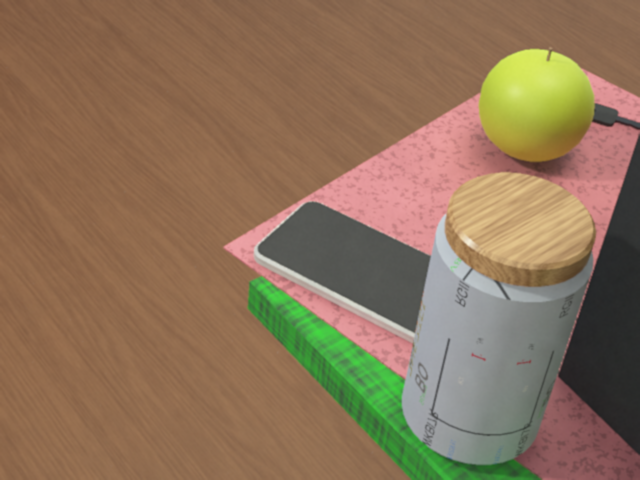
how far away is the point at (423, 326) from the camera in this shot
A: 14.0 cm
B: 59.3 cm
C: 28.8 cm
B
From the viewpoint of this shot, is the point at (639, 202) under 100 cm away?
A: No
B: Yes
B
Using depth, how far is the phone near (349, 265) from the jar near (496, 315)?
A: 19.5 cm
B: 9.4 cm
A
So how far away from us is the key near (611, 117) in this picture?
A: 89.4 cm
B: 186.4 cm
C: 61.9 cm
D: 129.1 cm
A
